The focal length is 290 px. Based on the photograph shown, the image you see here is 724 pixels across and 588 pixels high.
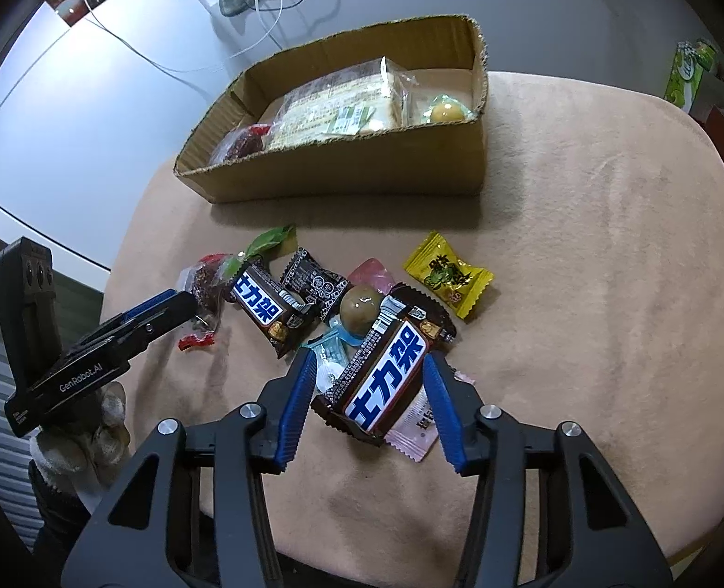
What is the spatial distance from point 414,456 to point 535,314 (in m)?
0.095

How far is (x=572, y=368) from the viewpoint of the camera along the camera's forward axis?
11.1cm

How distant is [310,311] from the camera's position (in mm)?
163

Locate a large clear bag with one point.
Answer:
[337,108]

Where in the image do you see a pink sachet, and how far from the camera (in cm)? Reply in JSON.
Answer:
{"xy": [412, 432], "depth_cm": 12.9}

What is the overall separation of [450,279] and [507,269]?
0.034m

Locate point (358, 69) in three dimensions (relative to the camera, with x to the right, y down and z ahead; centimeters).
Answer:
(-0.3, -17.4, 17.2)

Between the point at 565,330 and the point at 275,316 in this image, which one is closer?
the point at 565,330

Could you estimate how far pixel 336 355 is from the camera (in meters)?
0.151

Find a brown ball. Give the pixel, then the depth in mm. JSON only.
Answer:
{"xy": [361, 307], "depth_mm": 148}

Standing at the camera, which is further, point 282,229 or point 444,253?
point 282,229

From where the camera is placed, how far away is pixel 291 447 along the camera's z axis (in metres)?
0.073

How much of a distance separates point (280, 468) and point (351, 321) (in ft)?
0.308

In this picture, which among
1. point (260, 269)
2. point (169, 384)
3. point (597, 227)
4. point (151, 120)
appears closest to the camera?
point (597, 227)

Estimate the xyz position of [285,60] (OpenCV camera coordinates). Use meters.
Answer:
(-0.084, -0.250, 0.224)

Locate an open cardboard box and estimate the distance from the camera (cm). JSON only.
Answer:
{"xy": [347, 168], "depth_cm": 15.4}

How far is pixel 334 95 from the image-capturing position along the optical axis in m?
0.179

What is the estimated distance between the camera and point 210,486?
0.159m

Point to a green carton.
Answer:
(689,75)

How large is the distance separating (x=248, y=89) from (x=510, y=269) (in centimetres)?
32.8

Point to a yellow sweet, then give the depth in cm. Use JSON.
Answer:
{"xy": [446, 112], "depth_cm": 16.0}

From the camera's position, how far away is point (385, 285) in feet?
0.523

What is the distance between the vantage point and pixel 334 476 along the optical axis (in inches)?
5.35
